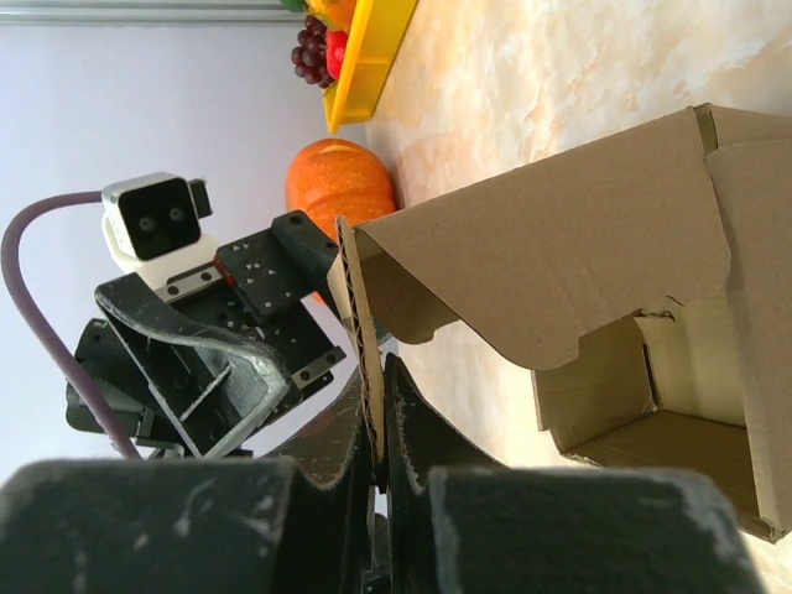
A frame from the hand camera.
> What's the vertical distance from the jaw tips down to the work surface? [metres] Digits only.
0.147
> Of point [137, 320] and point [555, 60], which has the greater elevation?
point [137, 320]
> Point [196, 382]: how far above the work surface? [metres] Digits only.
0.216
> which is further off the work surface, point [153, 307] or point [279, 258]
point [153, 307]
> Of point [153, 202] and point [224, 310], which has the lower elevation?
point [224, 310]
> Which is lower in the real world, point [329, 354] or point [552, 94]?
point [552, 94]
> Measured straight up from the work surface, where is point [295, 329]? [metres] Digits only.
0.166
